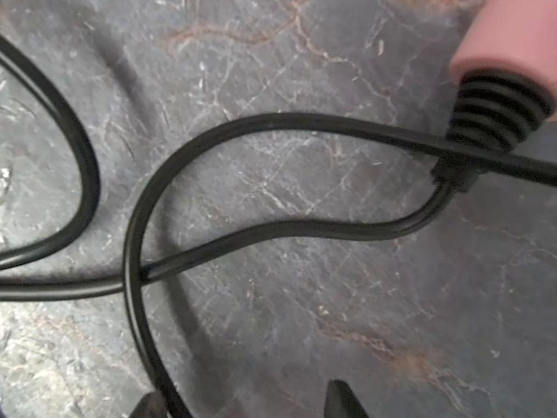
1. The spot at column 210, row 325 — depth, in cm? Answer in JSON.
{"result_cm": 11.1}
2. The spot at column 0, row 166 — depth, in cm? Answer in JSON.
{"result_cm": 9.3}
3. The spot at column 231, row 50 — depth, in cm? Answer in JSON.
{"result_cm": 10.7}
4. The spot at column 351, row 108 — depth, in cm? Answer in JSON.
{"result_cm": 11.7}
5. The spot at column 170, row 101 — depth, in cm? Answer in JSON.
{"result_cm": 10.3}
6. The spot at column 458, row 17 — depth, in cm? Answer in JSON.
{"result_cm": 12.4}
